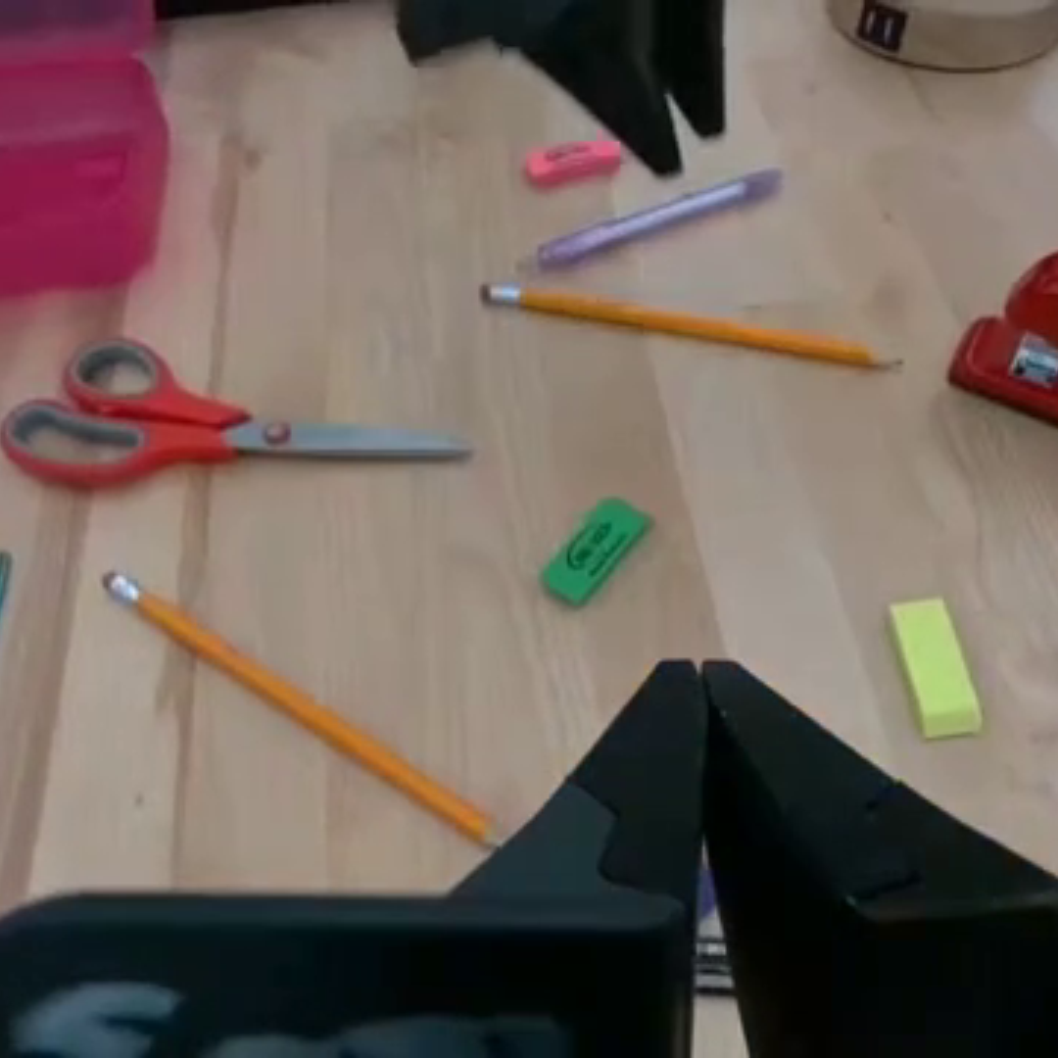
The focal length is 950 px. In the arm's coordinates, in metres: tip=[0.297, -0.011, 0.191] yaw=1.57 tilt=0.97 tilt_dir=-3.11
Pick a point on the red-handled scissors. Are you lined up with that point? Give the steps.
Red-handled scissors: pixel (136, 427)
Going straight down, the gripper lands at: (665, 995)
Gap right in the picture ≈ -0.209 m
Gap up in the picture ≈ 0.208 m
Picture right, in the arm's axes = (cos(yaw), sin(yaw)) = (cos(1.57), sin(1.57)) = (0.001, 1.000)
Picture up, in the arm's axes = (-sin(yaw), cos(yaw)) = (-1.000, 0.001)
Move = gap right × picture right + gap up × picture up = -0.209 × (0.001, 1.000) + 0.208 × (-1.000, 0.001) = (-0.208, -0.209) m
New position = tip + move = (0.297, -0.011) + (-0.208, -0.209) = (0.089, -0.220) m
Length of the move = √((-0.208)² + (-0.209)²) = 0.295 m
Lined up (within 0.02 m)? 0.295 ≥ 0.02, so no
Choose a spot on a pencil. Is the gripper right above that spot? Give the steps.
Pencil: pixel (298, 706)
Going straight down, the gripper lands at: (665, 995)
Gap right in the picture ≈ -0.122 m
Gap up in the picture ≈ 0.089 m
Picture right, in the arm's axes = (cos(yaw), sin(yaw)) = (cos(1.57), sin(1.57)) = (0.001, 1.000)
Picture up, in the arm's axes = (-sin(yaw), cos(yaw)) = (-1.000, 0.001)
Move = gap right × picture right + gap up × picture up = -0.122 × (0.001, 1.000) + 0.089 × (-1.000, 0.001) = (-0.089, -0.122) m
New position = tip + move = (0.297, -0.011) + (-0.089, -0.122) = (0.208, -0.133) m
Length of the move = √((-0.089)² + (-0.122)²) = 0.151 m
Lined up (within 0.02 m)? 0.151 ≥ 0.02, so no
